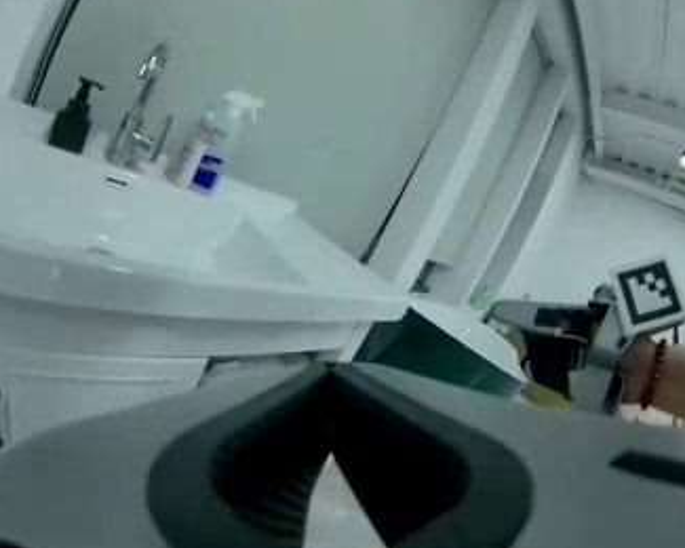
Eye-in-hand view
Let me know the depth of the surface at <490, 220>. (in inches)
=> 89.8 inches
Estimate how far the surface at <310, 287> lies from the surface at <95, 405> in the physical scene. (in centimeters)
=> 33.9 centimeters
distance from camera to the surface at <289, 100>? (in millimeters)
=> 946 millimeters
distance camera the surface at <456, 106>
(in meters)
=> 1.448 meters
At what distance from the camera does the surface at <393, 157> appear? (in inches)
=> 56.0 inches
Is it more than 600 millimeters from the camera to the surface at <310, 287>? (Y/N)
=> N
